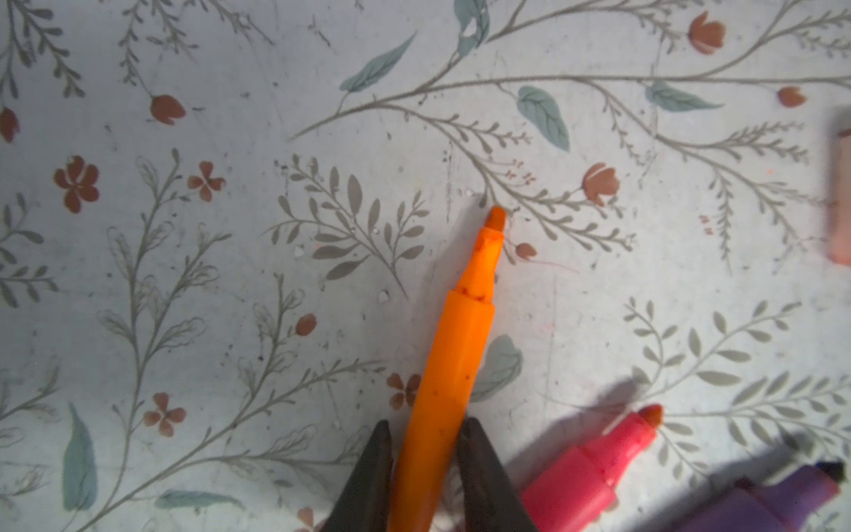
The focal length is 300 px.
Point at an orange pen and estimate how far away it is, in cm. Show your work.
Location: (453, 362)
Opposite edges: (427, 364), (475, 378)
Apparent size = √((475 − 427)² + (378 − 364)²) = 50 px
Real size ≈ 1.4 cm
Depth = focal length × real size / apparent size = 300 × 1.4 / 50 = 8.4 cm
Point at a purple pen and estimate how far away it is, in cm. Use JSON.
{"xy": [772, 508], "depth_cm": 8.5}
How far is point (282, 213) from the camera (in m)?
0.099
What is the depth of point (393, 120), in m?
0.097
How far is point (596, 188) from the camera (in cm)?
9.4
